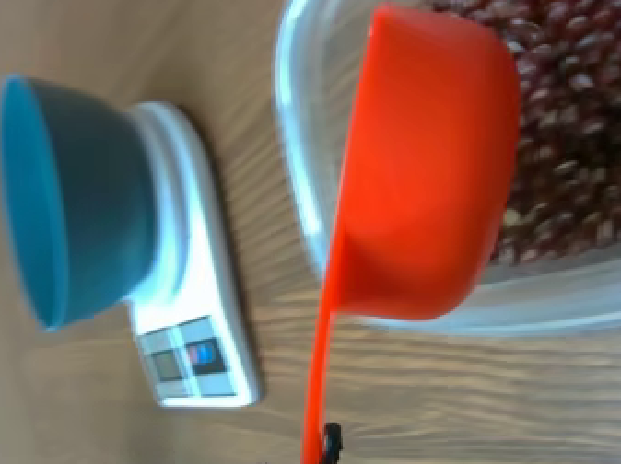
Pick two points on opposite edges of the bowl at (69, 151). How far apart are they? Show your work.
True size: about 13.7 cm
Opposite edges: (53, 84), (103, 308)
Size in the image = sqrt((103 - 53)^2 + (308 - 84)^2) = 230 px
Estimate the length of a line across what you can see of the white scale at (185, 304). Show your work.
True size: about 21.3 cm
Opposite edges: (140, 104), (206, 406)
Size in the image = sqrt((206 - 140)^2 + (406 - 104)^2) = 309 px
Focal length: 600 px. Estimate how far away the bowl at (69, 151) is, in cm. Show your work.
Distance from the camera = focal length * true size / size in the image = 600 * 13.7 / 230 = 35.7 cm
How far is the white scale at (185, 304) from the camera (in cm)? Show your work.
Distance from the camera = focal length * true size / size in the image = 600 * 21.3 / 309 = 41.4 cm
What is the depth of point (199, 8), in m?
0.38
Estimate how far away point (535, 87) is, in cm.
17.4
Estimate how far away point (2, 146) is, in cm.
43.6
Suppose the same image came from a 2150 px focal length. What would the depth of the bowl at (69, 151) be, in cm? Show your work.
Distance from the camera = focal length * true size / size in the image = 2150 * 13.7 / 230 = 128.1 cm
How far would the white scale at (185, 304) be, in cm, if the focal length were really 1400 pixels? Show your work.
Distance from the camera = focal length * true size / size in the image = 1400 * 21.3 / 309 = 96.5 cm
